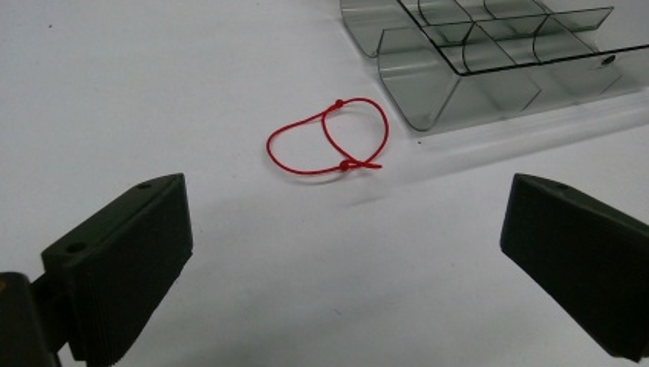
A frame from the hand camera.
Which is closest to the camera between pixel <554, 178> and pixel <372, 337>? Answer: pixel <372, 337>
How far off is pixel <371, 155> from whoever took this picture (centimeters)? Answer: 16.4
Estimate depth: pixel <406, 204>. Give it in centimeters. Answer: 15.1
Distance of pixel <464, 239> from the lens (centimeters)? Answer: 14.5
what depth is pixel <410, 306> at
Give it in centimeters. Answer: 12.6
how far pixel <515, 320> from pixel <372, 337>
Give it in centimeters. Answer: 5.8
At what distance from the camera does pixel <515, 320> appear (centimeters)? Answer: 12.8
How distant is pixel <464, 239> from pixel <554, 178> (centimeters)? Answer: 7.0
